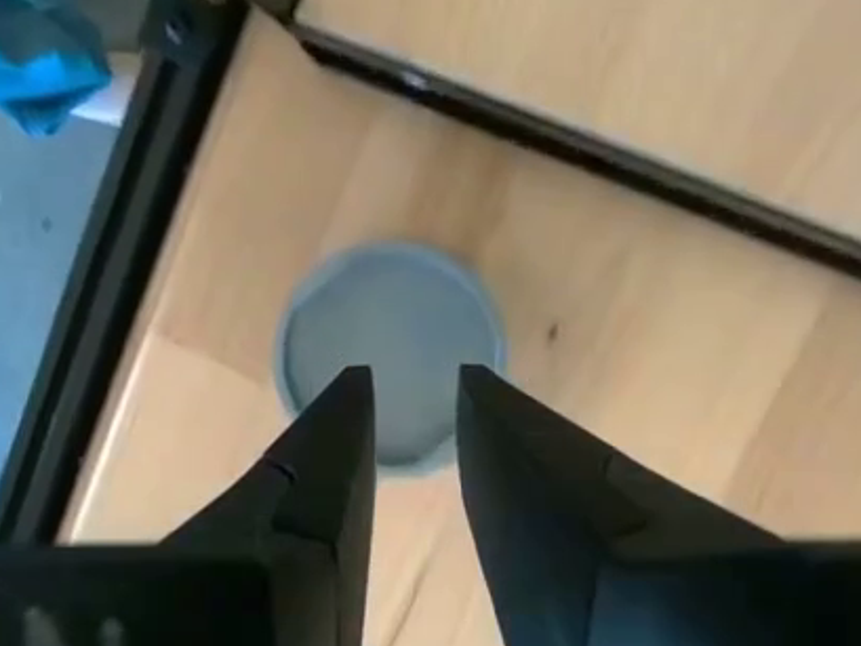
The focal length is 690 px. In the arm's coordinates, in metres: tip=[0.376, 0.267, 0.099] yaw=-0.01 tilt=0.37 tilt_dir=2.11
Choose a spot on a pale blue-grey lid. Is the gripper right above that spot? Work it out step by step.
Pale blue-grey lid: pixel (392, 310)
Where the gripper would land: (439, 339)
Offset right in the picture ≈ -0.013 m
Offset up in the picture ≈ 0.008 m
Picture right, in the arm's axes = (cos(yaw), sin(yaw)) = (cos(-0.01), sin(-0.01)) = (1.000, -0.010)
Picture up, in the arm's axes = (-sin(yaw), cos(yaw)) = (0.010, 1.000)
Move = offset right × picture right + offset up × picture up = -0.013 × (1.000, -0.010) + 0.008 × (0.010, 1.000) = (-0.013, 0.008) m
New position = tip + move = (0.376, 0.267) + (-0.013, 0.008) = (0.363, 0.275) m
Length of the move = √((-0.013)² + 0.008²) = 0.015 m
Lined up (within 0.02 m)? 0.015 < 0.02, so yes
